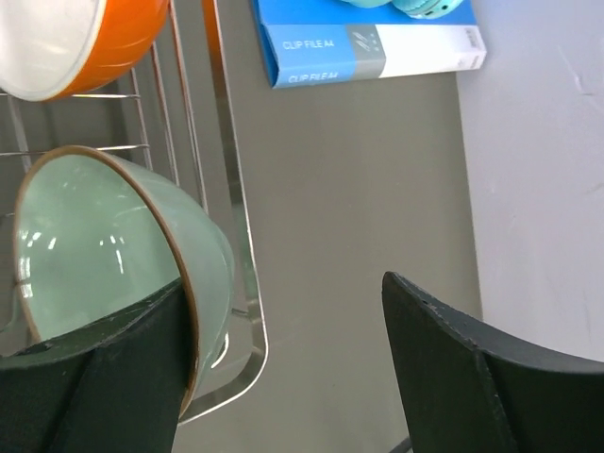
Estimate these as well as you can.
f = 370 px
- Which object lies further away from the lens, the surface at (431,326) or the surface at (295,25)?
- The surface at (295,25) lies farther out.
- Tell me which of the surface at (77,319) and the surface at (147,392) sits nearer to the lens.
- The surface at (147,392) is closer.
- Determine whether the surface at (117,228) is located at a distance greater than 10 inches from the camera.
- No
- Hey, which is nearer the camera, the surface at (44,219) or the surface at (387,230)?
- That would be the surface at (44,219).
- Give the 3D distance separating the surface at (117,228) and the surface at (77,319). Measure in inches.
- approx 1.9 inches
